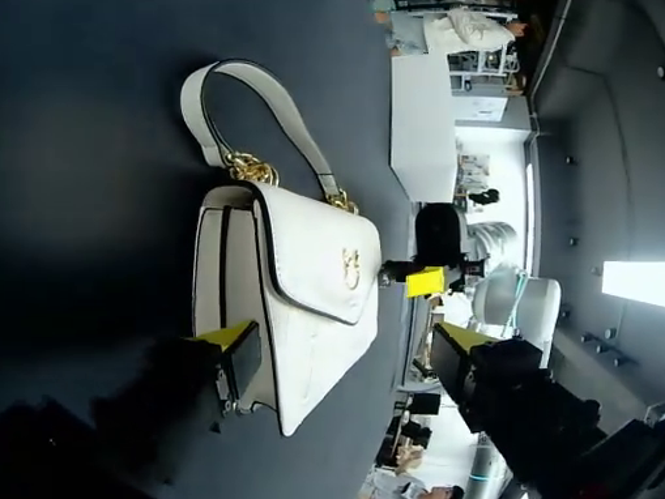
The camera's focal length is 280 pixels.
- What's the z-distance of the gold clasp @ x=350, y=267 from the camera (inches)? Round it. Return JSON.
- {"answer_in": 9}
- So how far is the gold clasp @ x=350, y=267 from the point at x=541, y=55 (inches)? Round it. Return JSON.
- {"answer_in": 204}
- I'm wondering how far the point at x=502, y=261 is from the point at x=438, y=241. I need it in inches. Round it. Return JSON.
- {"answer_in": 7}
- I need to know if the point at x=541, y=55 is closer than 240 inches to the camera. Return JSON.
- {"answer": true}
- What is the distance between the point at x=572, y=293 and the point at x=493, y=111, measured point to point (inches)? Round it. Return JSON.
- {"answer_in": 139}
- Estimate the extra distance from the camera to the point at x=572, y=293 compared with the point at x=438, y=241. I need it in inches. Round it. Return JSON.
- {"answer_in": 112}
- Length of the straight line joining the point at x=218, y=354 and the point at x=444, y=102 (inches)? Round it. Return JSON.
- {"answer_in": 26}
